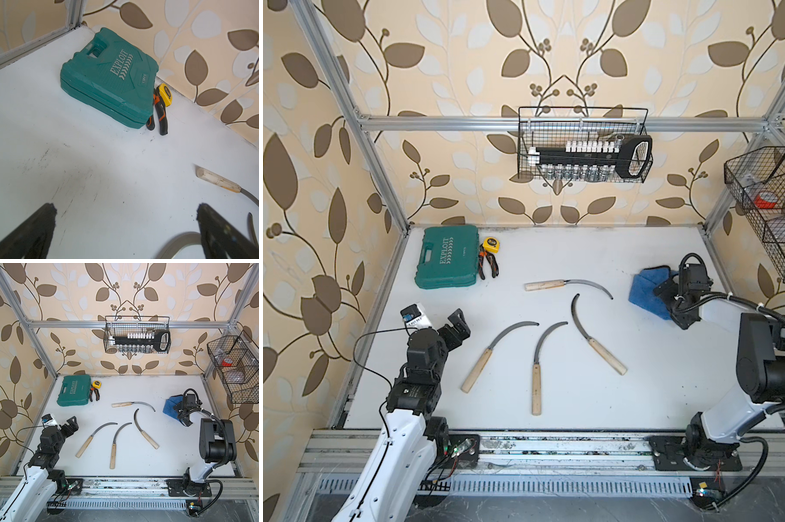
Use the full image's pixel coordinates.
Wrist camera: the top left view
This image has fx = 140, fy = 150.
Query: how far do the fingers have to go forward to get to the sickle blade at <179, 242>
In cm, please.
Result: roughly 7.2 centimeters
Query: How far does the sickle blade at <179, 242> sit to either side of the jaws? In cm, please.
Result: right by 8.8 centimeters
